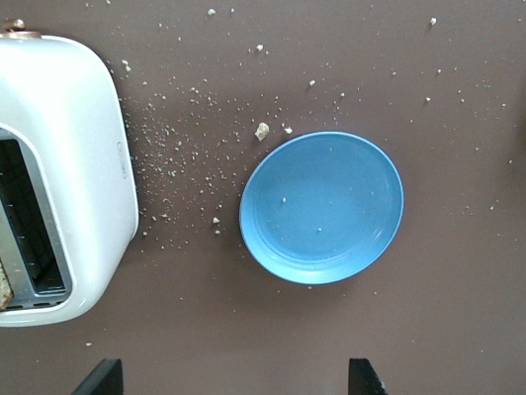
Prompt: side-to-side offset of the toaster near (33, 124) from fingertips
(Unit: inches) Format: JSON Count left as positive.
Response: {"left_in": 5.6}

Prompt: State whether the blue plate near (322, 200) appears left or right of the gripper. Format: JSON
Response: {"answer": "right"}

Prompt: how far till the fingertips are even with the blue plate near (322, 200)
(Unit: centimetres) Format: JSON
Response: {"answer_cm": 31.1}

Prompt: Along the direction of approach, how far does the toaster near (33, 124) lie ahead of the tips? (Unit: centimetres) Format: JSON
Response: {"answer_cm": 9.9}

